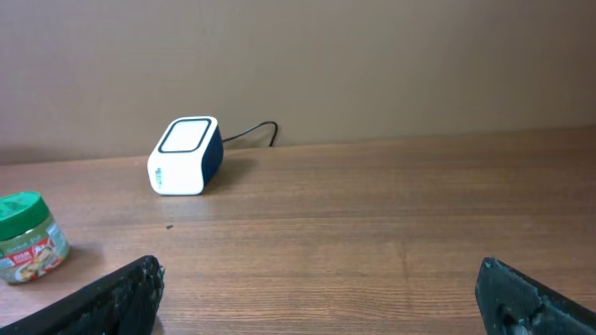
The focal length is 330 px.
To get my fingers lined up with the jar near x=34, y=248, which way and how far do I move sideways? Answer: Left by 31.5 cm
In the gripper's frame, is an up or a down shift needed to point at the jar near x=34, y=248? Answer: Down
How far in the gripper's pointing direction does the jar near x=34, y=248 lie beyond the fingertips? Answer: ~20.6 cm
